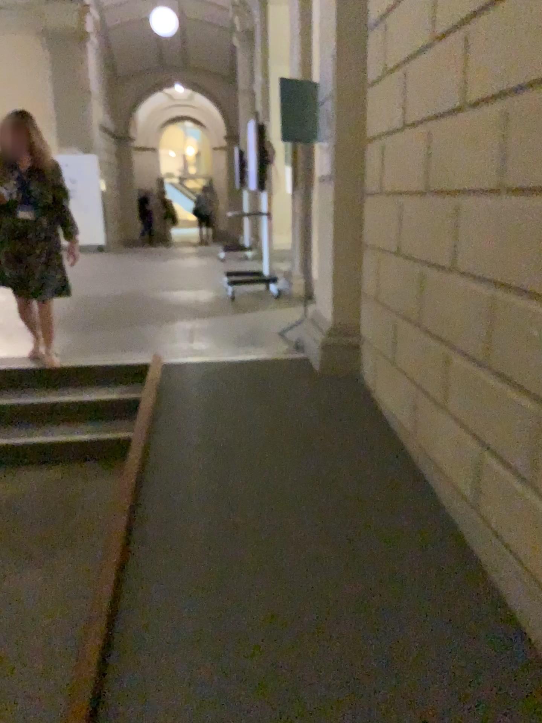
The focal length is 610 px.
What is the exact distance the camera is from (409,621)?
187cm

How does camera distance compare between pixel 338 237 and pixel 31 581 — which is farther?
pixel 338 237

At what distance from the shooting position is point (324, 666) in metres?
1.71

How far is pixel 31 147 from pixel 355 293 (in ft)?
7.42

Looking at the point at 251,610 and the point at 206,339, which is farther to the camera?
the point at 206,339

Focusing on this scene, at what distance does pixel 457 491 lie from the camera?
228cm

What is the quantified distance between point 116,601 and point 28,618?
0.46m

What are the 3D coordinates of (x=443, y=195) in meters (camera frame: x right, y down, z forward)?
(0.66, -0.60, 2.32)

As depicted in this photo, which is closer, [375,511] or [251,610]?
[251,610]

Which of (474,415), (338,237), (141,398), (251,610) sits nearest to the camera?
(251,610)

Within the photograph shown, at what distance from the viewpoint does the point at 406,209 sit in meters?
2.77

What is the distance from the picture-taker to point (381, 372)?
3293mm

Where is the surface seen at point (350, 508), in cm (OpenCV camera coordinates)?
(32, 62, 245)

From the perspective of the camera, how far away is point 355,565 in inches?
83.6

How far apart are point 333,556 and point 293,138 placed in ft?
9.72

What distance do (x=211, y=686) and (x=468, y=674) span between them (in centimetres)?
71

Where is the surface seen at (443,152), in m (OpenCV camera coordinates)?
(0.65, -0.76, 2.29)

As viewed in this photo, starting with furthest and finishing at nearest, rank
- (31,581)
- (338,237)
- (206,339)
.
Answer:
1. (206,339)
2. (338,237)
3. (31,581)

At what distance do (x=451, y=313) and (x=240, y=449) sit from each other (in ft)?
3.96

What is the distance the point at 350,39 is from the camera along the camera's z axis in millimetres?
3326

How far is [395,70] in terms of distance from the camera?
2844 millimetres

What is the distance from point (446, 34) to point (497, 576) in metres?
1.91

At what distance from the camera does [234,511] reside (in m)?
2.43
